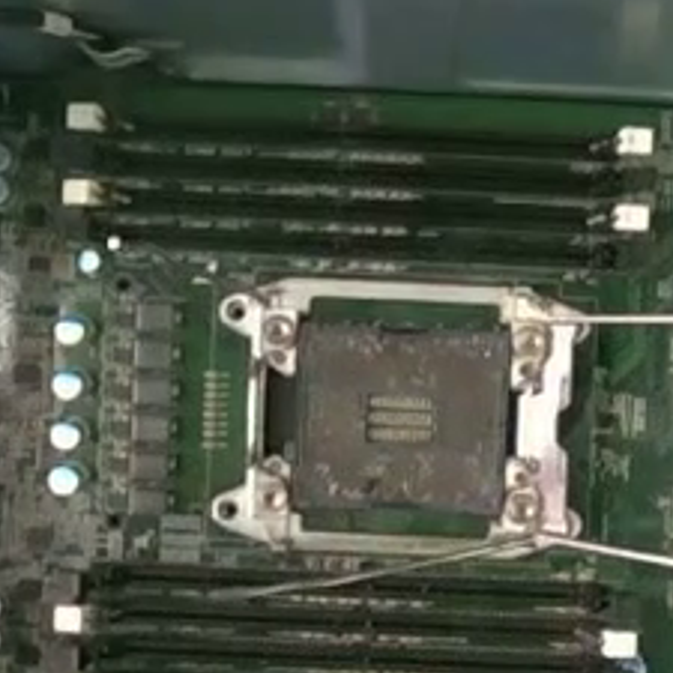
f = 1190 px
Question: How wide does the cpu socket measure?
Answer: 0.085 meters

